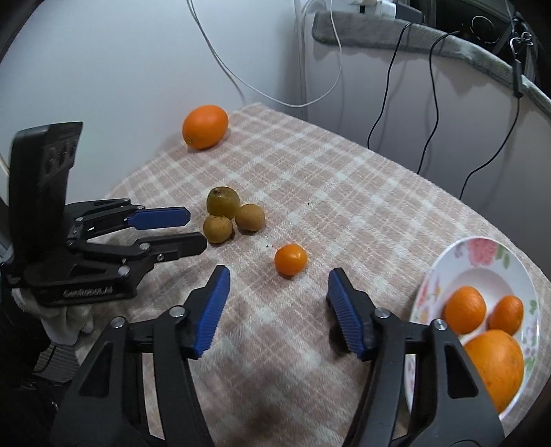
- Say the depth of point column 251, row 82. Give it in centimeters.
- 36.9 cm
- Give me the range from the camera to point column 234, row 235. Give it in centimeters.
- 19.5 cm
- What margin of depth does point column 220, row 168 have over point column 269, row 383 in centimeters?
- 14.9 cm
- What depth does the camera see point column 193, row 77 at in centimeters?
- 28.2 cm
